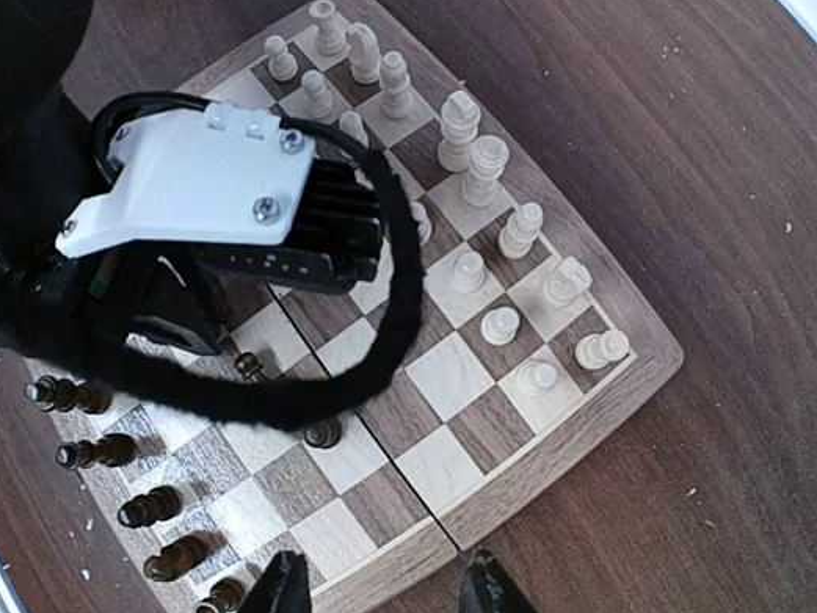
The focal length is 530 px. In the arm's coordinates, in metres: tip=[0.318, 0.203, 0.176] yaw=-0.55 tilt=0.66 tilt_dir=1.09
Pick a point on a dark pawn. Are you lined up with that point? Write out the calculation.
Dark pawn: at (156, 505)
Going straight down, the gripper lands at: (399, 487)
Offset right in the picture: about -0.109 m
Offset up in the picture: about -0.011 m
Picture right, in the arm's axes = (cos(yaw), sin(yaw)) = (cos(-0.55), sin(-0.55)) = (0.853, -0.523)
Picture up, in the arm's axes = (-sin(yaw), cos(yaw)) = (0.523, 0.853)
Move = offset right * picture right + offset up * picture up = -0.109 * (0.853, -0.523) + (-0.011) * (0.523, 0.853) = (-0.099, 0.048) m
New position = tip + move = (0.318, 0.203) + (-0.099, 0.048) = (0.219, 0.251) m
Distance to move = sqrt((-0.099)^2 + 0.048^2) = 0.110 m
Lined up (within 0.02 m)? 0.110 >= 0.02, so no
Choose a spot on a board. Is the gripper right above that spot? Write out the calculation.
Board: at (438, 461)
Going straight down, the gripper lands at: (399, 487)
Offset right in the picture: about 0.017 m
Offset up in the picture: about 0.010 m
Picture right, in the arm's axes = (cos(yaw), sin(yaw)) = (cos(-0.55), sin(-0.55)) = (0.853, -0.523)
Picture up, in the arm's axes = (-sin(yaw), cos(yaw)) = (0.523, 0.853)
Move = offset right * picture right + offset up * picture up = 0.017 * (0.853, -0.523) + 0.010 * (0.523, 0.853) = (0.020, 0.000) m
New position = tip + move = (0.318, 0.203) + (0.020, 0.000) = (0.338, 0.203) m
Distance to move = sqrt(0.020^2 + 0.000^2) = 0.02000 m
Lined up (within 0.02 m)? 0.02000 >= 0.02, so no
